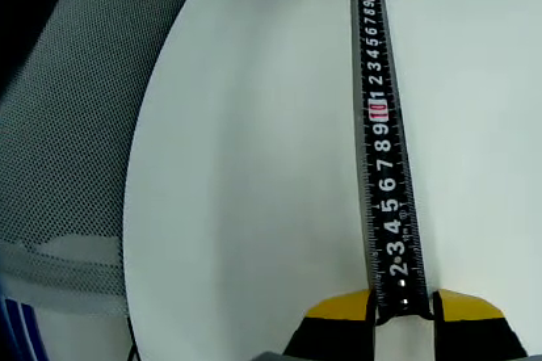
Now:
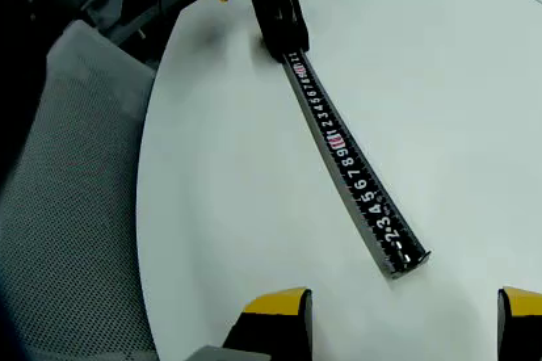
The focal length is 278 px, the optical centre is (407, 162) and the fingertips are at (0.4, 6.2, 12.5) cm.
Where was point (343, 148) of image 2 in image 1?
[383, 124]
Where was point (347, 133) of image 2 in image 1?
[396, 103]
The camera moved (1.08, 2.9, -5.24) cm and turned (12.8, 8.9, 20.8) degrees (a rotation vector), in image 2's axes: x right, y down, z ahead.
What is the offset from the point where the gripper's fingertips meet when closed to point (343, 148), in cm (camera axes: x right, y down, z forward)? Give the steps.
Match in image 1: (383, 124)
Lens distortion: small
Corrected for the turn = (383, 124) rotated by (-12.8, -8.9, -20.8) degrees = (338, 204)
Disparity in y = 204 - 148 = 56 px
Pixels from centre = 204 - 162 = 42 px
Depth = (focal length * move down - pixels from centre * move ahead) / disparity = (278 * 2.9 - 42 * (-5.24)) / 56 = (806.2 - (-220.08)) / 56 = 1026.28 / 56 = 18.3 cm
Right of the camera = (x - centre x) * depth / focal length = (343 - 407) * 18.3 / 278 = -4.2 cm
Down from the camera = (y - centre y) * depth / focal length = (148 - 162) * 18.3 / 278 = -0.9 cm
From the fingertips = (right, down, depth) - fingertips = (-4.2, -0.9, 18.3) - (0.4, 6.2, 12.5) = (-4.6, -7.1, 5.8) cm
If I closed now, would that point be between the fingertips? no
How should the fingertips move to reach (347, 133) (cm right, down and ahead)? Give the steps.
Match in image 1: (396, 103)
Lens distortion: small
Corrected for the turn = (396, 103) rotated by (-12.8, -8.9, -20.8) degrees = (344, 180)
Disparity in y = 180 - 133 = 47 px
Pixels from centre = 180 - 162 = 18 px
Depth = (focal length * move down - pixels from centre * move ahead) / disparity = (278 * 2.9 - 18 * (-5.24)) / 47 = (806.2 - (-94.32)) / 47 = 900.52 / 47 = 19.2 cm
Right of the camera = (x - centre x) * depth / focal length = (347 - 407) * 19.2 / 278 = -4.1 cm
Down from the camera = (y - centre y) * depth / focal length = (133 - 162) * 19.2 / 278 = -2.0 cm
From the fingertips = (right, down, depth) - fingertips = (-4.1, -2.0, 19.2) - (0.4, 6.2, 12.5) = (-4.5, -8.2, 6.7) cm
If I closed now, would that point be between the fingertips? no
